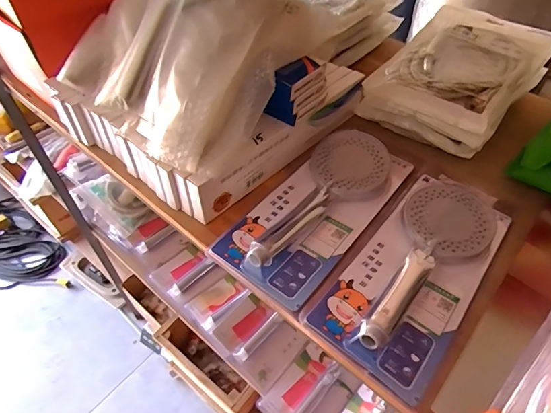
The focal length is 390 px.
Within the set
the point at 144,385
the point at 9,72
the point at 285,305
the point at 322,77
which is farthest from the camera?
the point at 144,385

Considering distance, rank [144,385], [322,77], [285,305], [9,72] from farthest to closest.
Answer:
[144,385] → [9,72] → [322,77] → [285,305]

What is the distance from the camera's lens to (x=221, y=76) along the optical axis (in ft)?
1.422

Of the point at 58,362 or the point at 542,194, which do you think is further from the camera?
the point at 58,362

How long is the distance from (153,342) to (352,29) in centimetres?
128.8

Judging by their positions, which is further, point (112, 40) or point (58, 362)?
point (58, 362)

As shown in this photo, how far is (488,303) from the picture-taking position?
426 millimetres

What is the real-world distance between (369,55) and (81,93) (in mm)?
540

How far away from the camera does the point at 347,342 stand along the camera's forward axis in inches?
15.13

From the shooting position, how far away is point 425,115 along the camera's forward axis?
1.836 ft

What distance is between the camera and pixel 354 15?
0.716m

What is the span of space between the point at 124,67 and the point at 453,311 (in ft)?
1.558

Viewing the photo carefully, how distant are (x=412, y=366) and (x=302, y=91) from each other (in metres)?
0.333

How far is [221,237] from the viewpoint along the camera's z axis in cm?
48.4

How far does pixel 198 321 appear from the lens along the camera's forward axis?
0.925 meters

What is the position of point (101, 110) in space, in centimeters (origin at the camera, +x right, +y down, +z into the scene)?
(-22.6, -12.5, 52.0)

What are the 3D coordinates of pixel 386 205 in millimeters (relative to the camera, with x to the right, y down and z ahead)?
(148, -1, 520)

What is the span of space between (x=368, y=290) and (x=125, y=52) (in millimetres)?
410

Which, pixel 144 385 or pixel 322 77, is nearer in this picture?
pixel 322 77

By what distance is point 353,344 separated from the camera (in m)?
0.380

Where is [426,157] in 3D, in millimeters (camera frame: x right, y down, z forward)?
(231, -74, 591)

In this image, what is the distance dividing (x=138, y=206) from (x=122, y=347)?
771 mm

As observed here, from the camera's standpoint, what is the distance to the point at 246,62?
1.452 ft
